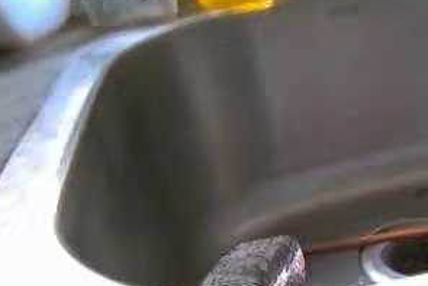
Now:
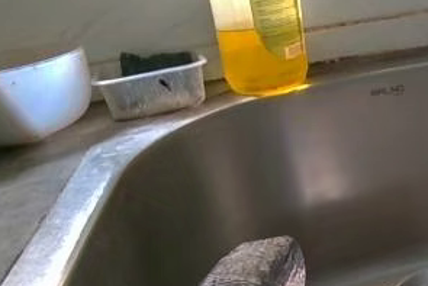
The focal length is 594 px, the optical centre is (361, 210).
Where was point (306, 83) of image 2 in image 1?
[271, 1]
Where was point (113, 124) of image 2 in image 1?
[93, 31]
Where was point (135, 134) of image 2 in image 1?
[114, 41]
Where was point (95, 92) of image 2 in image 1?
[74, 0]
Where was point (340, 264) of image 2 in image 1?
[302, 170]
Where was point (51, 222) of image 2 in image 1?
[59, 101]
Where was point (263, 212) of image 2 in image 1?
[233, 118]
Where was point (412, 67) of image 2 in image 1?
out of view
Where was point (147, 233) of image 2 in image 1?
[136, 122]
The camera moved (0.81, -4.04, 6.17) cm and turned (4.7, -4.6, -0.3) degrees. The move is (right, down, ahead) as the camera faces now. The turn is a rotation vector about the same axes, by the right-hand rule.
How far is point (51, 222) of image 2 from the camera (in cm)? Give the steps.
Same point in image 1: (59, 101)
Lens distortion: small
Without the rotation = (59, 101) rotated by (-4.7, 4.6, 0.3) degrees = (120, 152)
Parallax in y = 152 − 222 = -70 px
Pixels from centre = 152 − 210 = -58 px
Depth = (focal length × move down − pixels from centre × move ahead) ÷ parallax = (594 × (-4.04) − (-58) × 6.17) ÷ (-70) = (-2399.76 − (-357.86)) ÷ (-70) = -2041.9 ÷ (-70) = 29.2 cm
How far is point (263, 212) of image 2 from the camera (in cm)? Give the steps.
Same point in image 1: (233, 118)
Lens distortion: small
Without the rotation = (233, 118) rotated by (-4.7, 4.6, 0.3) degrees = (283, 168)
Parallax in y = 168 − 212 = -44 px
Pixels from centre = 168 − 210 = -42 px
Depth = (focal length × move down − pixels from centre × move ahead) ÷ parallax = (594 × (-4.04) − (-42) × 6.17) ÷ (-44) = (-2399.76 − (-259.14)) ÷ (-44) = -2140.62 ÷ (-44) = 48.7 cm
